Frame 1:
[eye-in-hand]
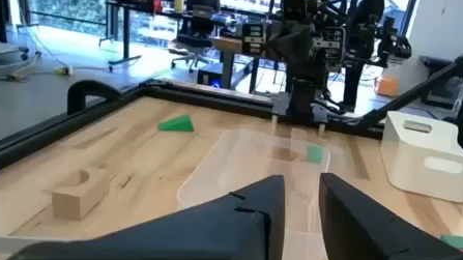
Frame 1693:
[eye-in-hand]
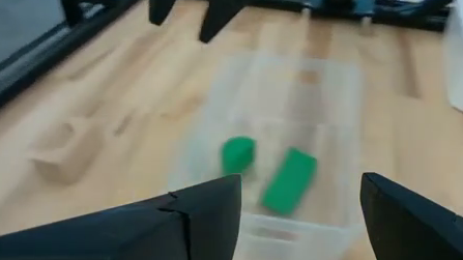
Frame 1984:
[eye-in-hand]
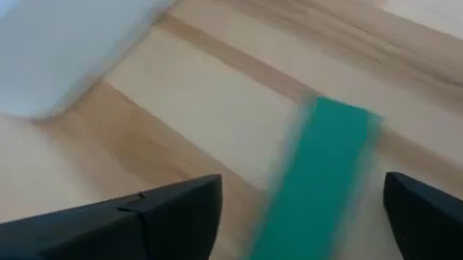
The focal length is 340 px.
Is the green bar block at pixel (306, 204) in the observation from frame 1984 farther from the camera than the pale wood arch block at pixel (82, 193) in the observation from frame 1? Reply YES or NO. NO.
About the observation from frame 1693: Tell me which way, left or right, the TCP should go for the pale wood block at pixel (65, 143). Left.
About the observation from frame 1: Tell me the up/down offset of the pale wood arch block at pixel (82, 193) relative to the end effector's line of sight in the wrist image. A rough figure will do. Down: 0.13 metres.
